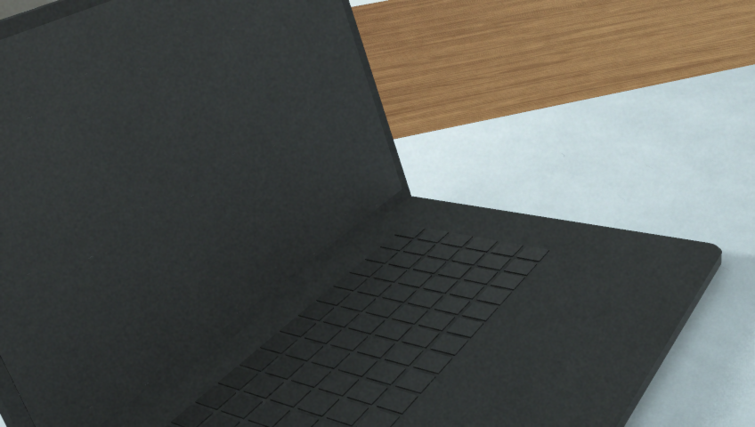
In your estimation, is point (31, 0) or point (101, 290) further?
point (31, 0)

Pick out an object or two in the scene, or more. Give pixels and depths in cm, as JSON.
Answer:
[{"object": "laptop", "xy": [285, 243], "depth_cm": 62.4}]

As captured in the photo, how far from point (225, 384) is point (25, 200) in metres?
0.149

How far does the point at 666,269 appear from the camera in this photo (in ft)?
1.949

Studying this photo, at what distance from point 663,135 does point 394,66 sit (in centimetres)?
341.3

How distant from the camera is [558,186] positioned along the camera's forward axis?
0.747 meters

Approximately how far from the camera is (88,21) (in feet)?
1.685

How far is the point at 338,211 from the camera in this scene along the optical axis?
26.31 inches

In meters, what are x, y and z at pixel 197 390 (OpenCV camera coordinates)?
(-0.101, 0.099, 0.538)

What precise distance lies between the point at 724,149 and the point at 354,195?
31.0cm

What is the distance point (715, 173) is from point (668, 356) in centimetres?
25.0

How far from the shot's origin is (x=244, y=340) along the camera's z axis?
1.900 ft

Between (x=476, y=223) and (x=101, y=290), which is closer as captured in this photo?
(x=101, y=290)

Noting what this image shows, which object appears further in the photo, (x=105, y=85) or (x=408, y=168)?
(x=408, y=168)

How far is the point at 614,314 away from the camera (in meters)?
0.556

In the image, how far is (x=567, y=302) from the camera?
573 millimetres

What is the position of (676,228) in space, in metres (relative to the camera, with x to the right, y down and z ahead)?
(0.207, 0.010, 0.664)

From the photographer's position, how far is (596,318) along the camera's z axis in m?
0.554
